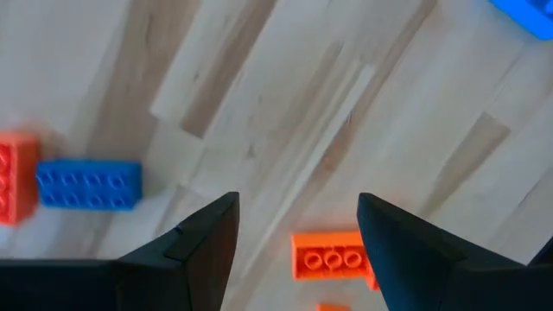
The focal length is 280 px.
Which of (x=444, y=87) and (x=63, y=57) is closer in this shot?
(x=63, y=57)

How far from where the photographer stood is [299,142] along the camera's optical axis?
0.23 m

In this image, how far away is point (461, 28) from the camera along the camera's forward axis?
211 millimetres

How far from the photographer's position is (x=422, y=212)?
251 mm

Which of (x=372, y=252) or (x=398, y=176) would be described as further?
(x=398, y=176)

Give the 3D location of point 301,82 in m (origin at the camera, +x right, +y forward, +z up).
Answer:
(0.018, 0.215, 0.058)

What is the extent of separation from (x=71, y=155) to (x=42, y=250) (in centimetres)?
9.3

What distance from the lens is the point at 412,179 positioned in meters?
0.24

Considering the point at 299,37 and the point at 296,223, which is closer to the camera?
the point at 299,37

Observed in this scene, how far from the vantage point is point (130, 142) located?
218mm

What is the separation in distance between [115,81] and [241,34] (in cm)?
10.0

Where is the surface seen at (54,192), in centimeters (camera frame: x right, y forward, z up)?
(-16.6, 20.5, -2.5)

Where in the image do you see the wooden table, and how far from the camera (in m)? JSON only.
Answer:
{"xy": [285, 112], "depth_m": 0.220}

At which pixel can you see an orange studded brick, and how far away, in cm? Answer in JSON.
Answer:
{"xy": [333, 257], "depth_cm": 23.6}

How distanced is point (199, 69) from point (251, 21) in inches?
2.03

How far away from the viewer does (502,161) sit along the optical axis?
24.2 cm

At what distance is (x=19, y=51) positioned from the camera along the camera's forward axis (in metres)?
0.20

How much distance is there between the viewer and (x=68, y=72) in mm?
203

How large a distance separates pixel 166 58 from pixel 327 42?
0.12 metres
